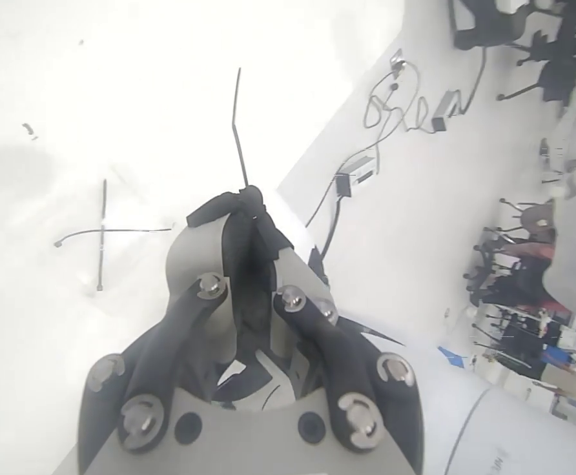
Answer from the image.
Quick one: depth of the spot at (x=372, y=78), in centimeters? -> 151.9 cm
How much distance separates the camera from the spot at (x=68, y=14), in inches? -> 7.3 in
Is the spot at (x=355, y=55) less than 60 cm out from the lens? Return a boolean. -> true
